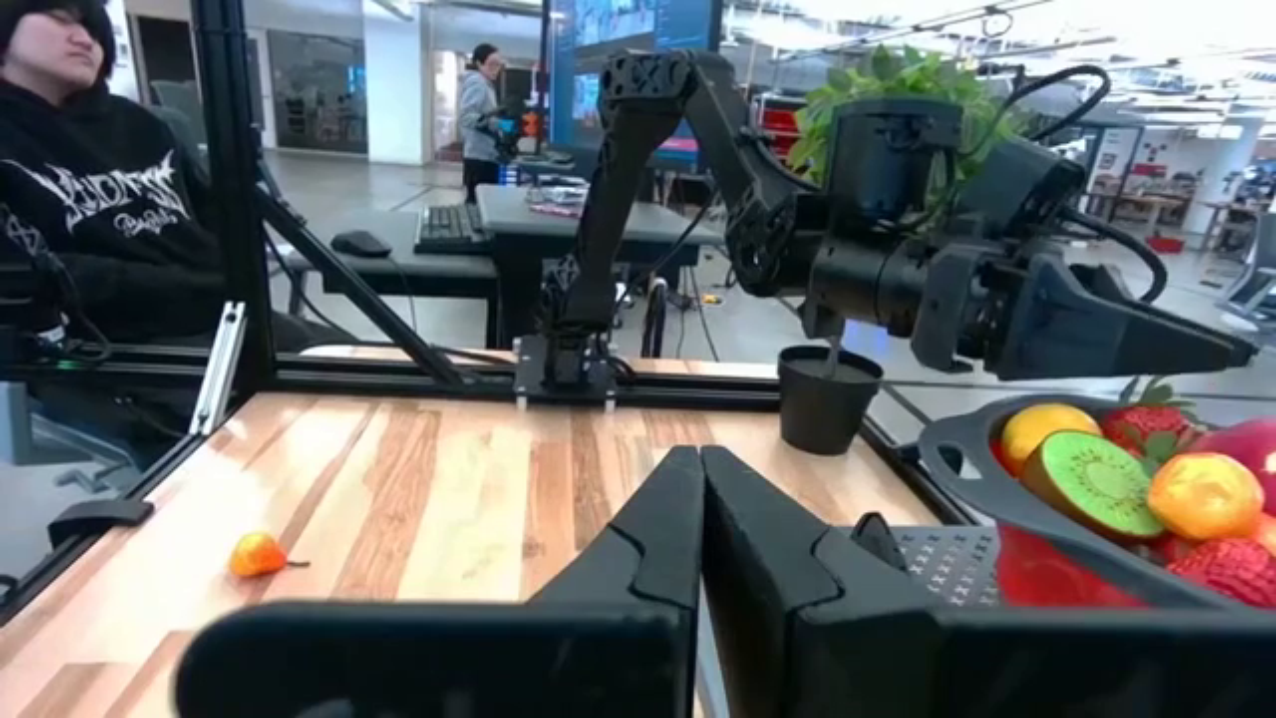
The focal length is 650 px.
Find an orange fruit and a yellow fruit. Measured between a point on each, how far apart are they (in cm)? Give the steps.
Orange fruit: at (1207, 491), depth ≈ 22.5 cm
Yellow fruit: at (1021, 435), depth ≈ 29.1 cm
Gap in the image plane ≈ 2.9 cm
Depth gap = 29.1 - 22.5 = 6.6 cm
Total distance = √(gap in the image plane² + depth gap²) = √(2.9² + 6.6²) = 7.2 cm
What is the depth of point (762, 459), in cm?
72.1
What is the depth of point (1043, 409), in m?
0.309
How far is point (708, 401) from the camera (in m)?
0.837
